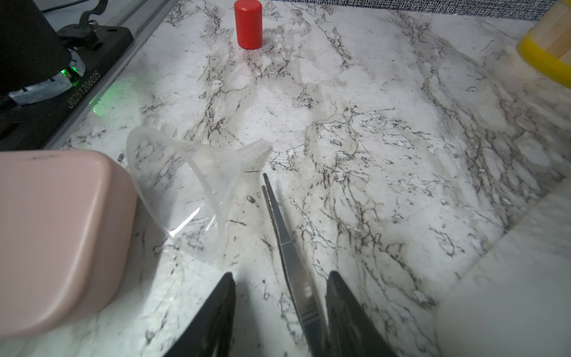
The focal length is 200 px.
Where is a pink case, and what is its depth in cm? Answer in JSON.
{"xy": [68, 194], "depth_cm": 8.4}
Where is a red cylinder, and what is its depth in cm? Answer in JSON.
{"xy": [246, 15], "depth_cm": 20.5}
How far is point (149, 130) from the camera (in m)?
0.15
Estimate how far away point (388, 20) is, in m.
0.30
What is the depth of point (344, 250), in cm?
11.2
